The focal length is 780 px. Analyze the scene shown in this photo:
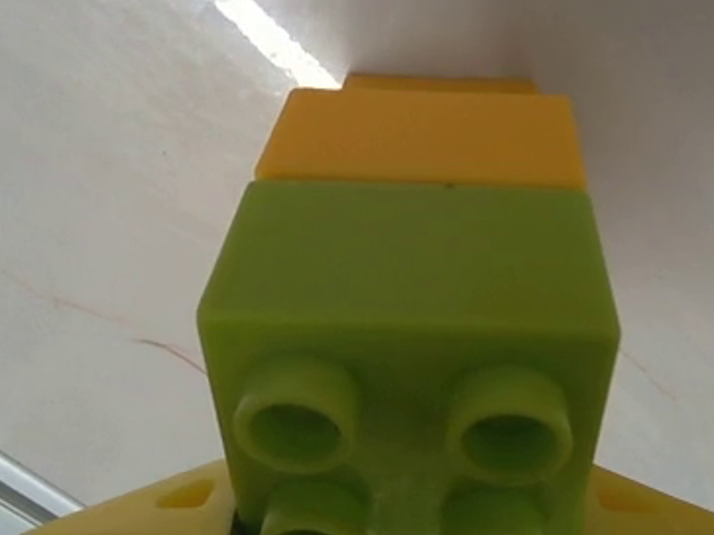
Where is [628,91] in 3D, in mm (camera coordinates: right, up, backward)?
(44, 29, -123)

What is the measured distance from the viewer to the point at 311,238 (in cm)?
6.9

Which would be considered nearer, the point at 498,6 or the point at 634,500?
the point at 634,500

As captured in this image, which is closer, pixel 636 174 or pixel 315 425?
pixel 315 425

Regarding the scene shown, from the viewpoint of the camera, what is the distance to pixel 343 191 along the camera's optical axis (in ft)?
0.240

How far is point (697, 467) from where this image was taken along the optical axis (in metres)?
0.177

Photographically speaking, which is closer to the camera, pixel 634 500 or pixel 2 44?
pixel 634 500

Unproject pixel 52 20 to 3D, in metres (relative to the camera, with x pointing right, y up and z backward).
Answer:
(-0.051, 0.041, -0.129)

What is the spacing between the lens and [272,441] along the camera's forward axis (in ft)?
0.219

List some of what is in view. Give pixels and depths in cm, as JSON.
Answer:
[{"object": "lego", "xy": [408, 319], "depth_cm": 6.2}]

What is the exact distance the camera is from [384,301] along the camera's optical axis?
2.48 inches

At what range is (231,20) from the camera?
0.410ft

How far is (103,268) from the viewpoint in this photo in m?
0.163

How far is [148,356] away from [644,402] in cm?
11.0

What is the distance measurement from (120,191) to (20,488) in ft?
0.366

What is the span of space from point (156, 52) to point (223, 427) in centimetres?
8.1

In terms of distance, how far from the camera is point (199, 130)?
0.455 ft
